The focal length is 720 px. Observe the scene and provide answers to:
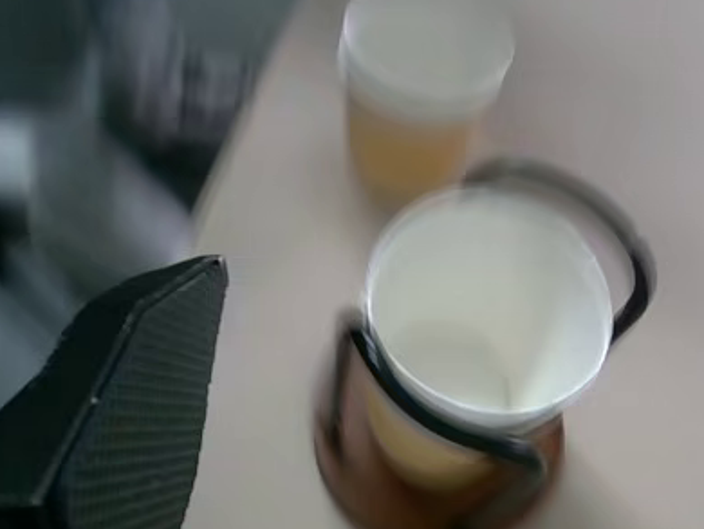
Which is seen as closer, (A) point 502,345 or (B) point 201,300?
(B) point 201,300

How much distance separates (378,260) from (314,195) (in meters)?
0.121

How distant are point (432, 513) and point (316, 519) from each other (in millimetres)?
43

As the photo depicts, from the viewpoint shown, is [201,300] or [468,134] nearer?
[201,300]

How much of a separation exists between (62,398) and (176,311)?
0.80 inches

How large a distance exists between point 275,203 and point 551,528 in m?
0.181

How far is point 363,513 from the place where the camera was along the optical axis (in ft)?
0.896

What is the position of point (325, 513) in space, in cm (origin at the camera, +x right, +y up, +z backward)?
(-0.9, -9.2, -27.5)

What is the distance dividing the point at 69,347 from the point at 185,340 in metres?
0.017

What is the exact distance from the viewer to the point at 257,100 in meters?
0.361

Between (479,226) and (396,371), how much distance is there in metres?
0.059

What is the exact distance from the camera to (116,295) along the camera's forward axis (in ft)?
0.274

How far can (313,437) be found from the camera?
0.938 feet

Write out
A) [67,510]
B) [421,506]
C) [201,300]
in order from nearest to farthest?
1. [67,510]
2. [201,300]
3. [421,506]

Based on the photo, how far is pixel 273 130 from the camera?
353mm

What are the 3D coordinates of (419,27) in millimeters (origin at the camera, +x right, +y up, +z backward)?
(29, 102, -299)

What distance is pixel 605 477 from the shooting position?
0.285m

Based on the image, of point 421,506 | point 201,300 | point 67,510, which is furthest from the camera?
point 421,506

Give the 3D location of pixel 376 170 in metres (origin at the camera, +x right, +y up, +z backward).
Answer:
(0.012, 0.044, -0.337)

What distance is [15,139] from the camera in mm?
515

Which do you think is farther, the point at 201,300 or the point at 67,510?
the point at 201,300

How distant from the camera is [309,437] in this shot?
0.286 metres

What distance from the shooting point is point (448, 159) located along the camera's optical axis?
325 millimetres
